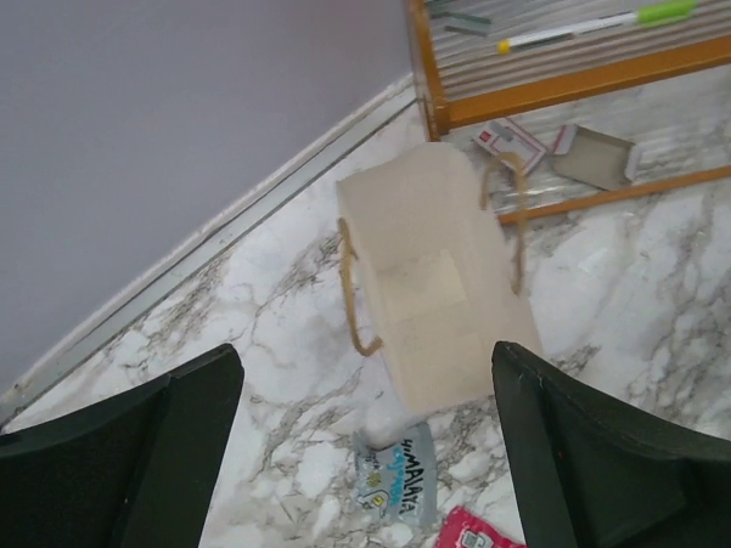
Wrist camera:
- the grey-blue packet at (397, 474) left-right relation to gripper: right
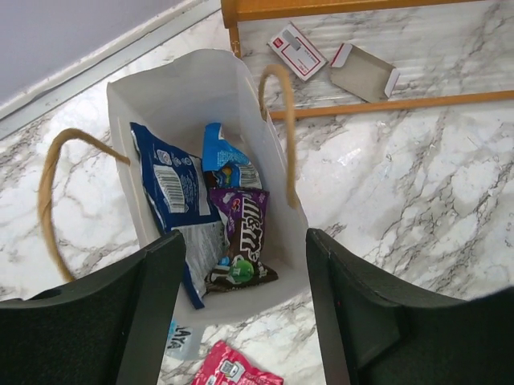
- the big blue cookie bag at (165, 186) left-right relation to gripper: left
